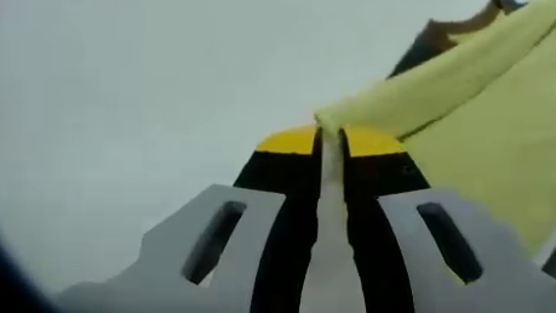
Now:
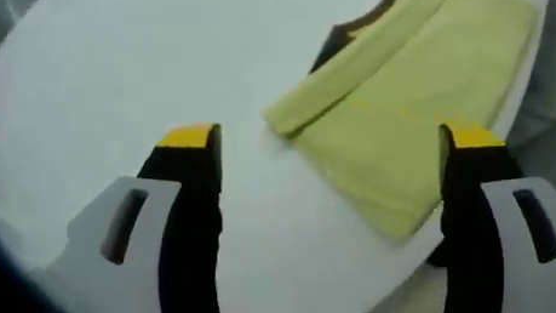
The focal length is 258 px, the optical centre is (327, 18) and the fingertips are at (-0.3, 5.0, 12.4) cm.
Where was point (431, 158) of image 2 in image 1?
[540, 221]
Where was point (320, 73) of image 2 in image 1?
[416, 74]
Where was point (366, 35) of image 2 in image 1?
[471, 45]
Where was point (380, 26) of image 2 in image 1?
[487, 39]
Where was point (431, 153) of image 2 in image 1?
[540, 214]
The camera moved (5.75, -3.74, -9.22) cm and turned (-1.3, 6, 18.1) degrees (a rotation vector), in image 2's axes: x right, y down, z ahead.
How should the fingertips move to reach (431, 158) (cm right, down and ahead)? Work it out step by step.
In image 1: (540, 221)
Lens distortion: too large to triangulate
Depth ≈ 19.4 cm
Right of the camera ≈ 9.4 cm
Down from the camera ≈ 12.6 cm
Offset = (right, down, depth) - fingertips = (9.4, 12.6, 19.4) - (-0.3, 5.0, 12.4) = (9.7, 7.6, 7.0) cm
Between the fingers? no
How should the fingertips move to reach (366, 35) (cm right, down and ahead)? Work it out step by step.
In image 1: (471, 45)
Lens distortion: too large to triangulate
Depth ≈ 29.3 cm
Right of the camera = (x - centre x) × depth / focal length = (366 - 327) × 29.3 / 258 = 4.4 cm
Down from the camera = (y - centre y) × depth / focal length = (35 - 18) × 29.3 / 258 = 1.9 cm
Offset = (right, down, depth) - fingertips = (4.4, 1.9, 29.3) - (-0.3, 5.0, 12.4) = (4.7, -3.1, 16.9) cm
Between the fingers? no
